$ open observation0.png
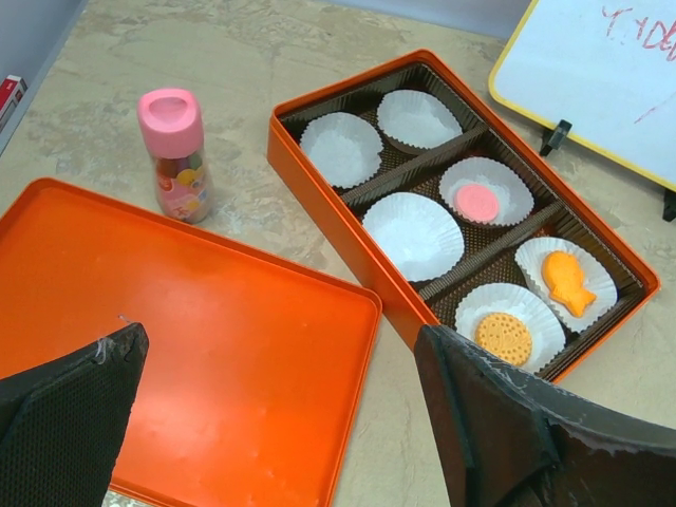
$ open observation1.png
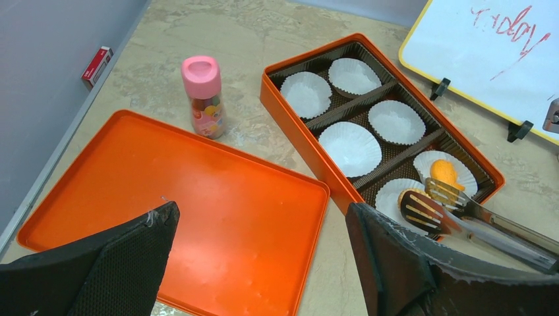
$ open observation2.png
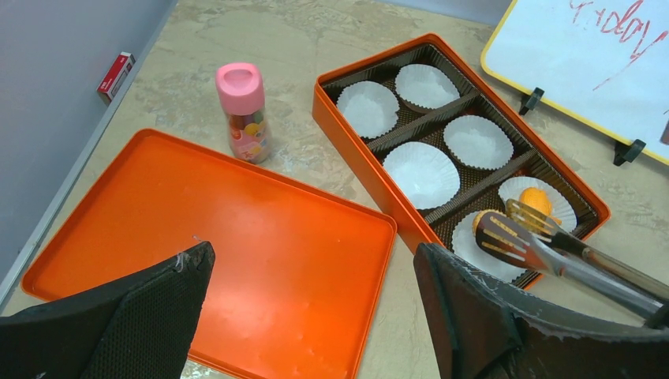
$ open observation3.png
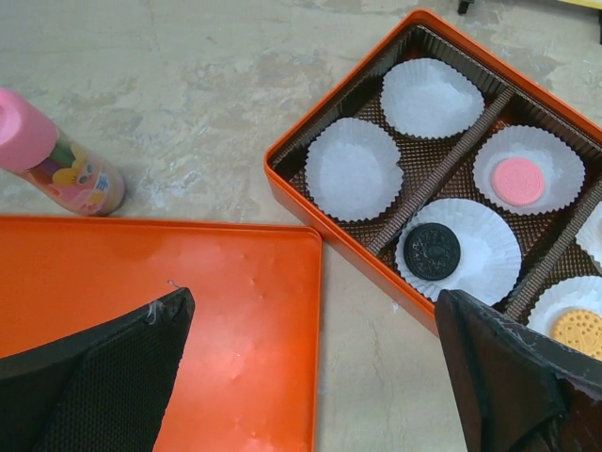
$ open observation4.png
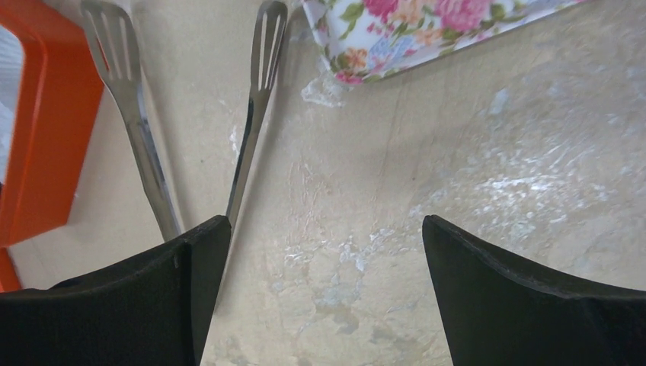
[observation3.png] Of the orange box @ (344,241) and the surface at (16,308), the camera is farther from the surface at (16,308).
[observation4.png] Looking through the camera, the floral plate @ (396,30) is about 204 millimetres away.
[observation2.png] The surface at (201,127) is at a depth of 419 millimetres.
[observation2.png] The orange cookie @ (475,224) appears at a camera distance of 352 millimetres.
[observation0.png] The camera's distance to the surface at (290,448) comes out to 329 millimetres.
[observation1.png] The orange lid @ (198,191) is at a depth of 370 millimetres.
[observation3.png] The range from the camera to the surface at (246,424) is 302 millimetres.
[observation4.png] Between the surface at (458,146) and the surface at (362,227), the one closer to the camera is the surface at (458,146).
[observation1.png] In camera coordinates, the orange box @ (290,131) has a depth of 409 millimetres.
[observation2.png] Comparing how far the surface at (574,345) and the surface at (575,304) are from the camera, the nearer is the surface at (574,345).
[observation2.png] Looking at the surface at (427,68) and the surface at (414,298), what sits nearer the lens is the surface at (414,298).
